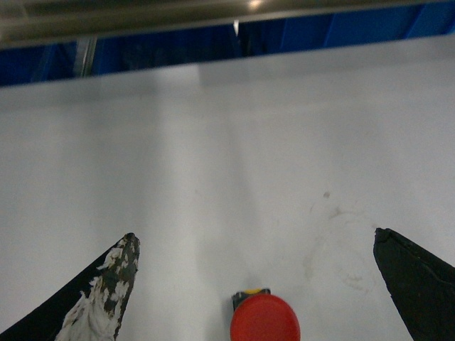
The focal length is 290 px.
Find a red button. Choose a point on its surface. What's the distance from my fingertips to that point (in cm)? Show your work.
Where the fingertips would meet: pixel (258, 242), depth: about 10.0 cm
Red button: pixel (264, 320), depth: about 15.1 cm
Ahead = object depth - fingertip depth = 15.1 - 10.0 = 5.1 cm
Right of the fingertips: about 0.8 cm
Down from the fingertips: about 5.3 cm
Straight-line distance = sqrt(ahead^2 + right^2 + down^2) = sqrt(5.1^2 + 0.8^2 + 5.3^2) = 7.4 cm
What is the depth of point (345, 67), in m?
0.31
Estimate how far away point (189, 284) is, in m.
0.23
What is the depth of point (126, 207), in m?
0.25
